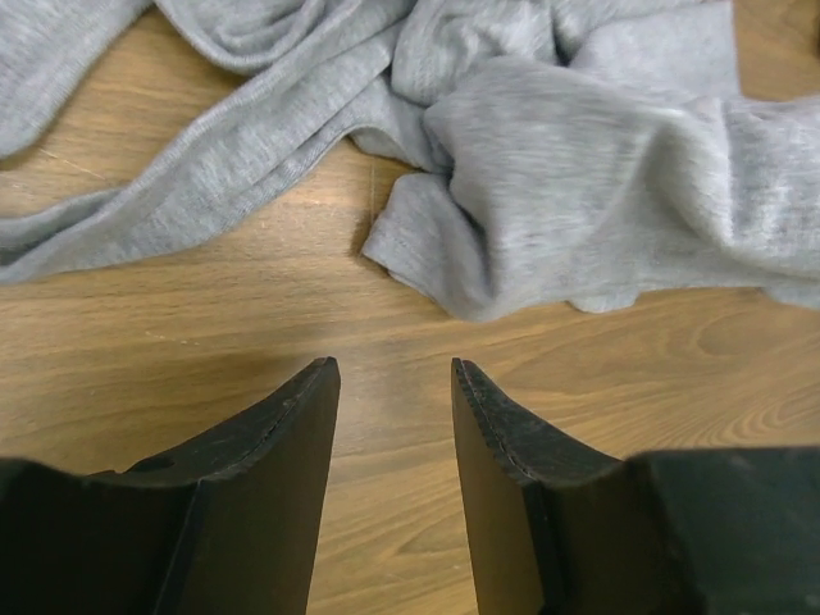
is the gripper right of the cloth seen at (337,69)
yes
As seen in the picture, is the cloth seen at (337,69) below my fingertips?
no
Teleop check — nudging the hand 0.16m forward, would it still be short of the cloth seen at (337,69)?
no
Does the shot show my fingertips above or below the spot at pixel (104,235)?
below
